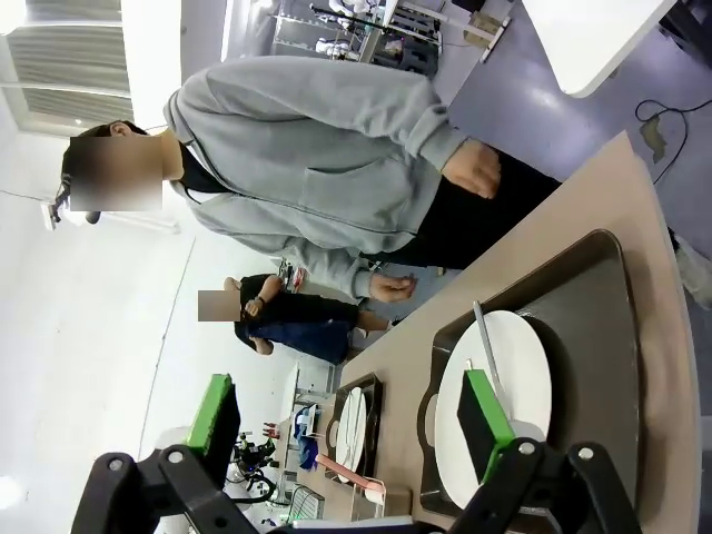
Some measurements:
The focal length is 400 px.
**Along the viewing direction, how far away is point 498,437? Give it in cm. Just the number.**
10.2

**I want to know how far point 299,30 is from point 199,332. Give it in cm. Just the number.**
368.0

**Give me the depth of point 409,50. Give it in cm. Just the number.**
363.5

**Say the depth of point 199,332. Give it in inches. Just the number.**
186.0

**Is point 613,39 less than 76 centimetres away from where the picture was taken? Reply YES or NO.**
YES.

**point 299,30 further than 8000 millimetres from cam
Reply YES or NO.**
NO.

